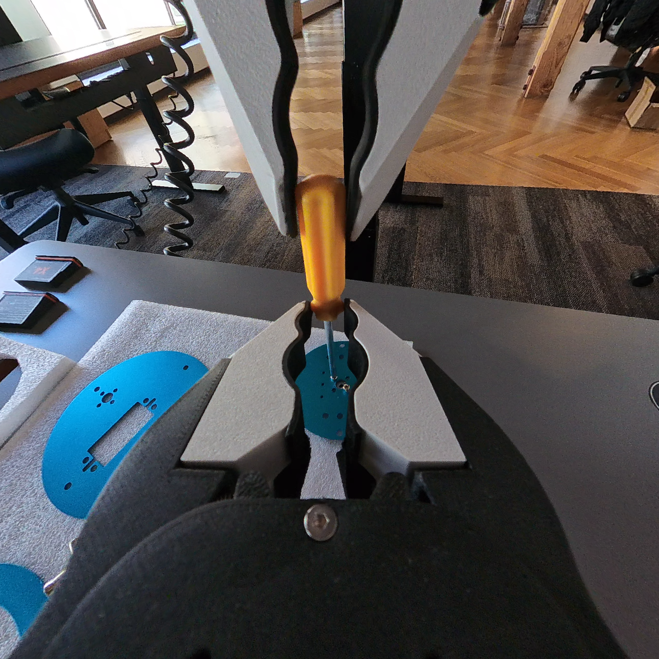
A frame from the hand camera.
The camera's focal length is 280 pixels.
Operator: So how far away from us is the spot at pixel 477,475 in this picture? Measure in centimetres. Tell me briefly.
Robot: About 6.1 cm from the camera.
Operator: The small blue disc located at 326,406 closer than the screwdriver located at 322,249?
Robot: nope
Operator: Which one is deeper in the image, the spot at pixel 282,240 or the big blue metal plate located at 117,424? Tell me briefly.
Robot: Looks like the spot at pixel 282,240.
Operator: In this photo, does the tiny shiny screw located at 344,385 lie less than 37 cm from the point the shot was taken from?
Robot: yep
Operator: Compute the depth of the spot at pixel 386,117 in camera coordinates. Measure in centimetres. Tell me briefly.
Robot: 7.3 cm or so.
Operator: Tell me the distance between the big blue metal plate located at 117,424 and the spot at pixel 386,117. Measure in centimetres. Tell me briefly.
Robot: Approximately 24.9 cm.
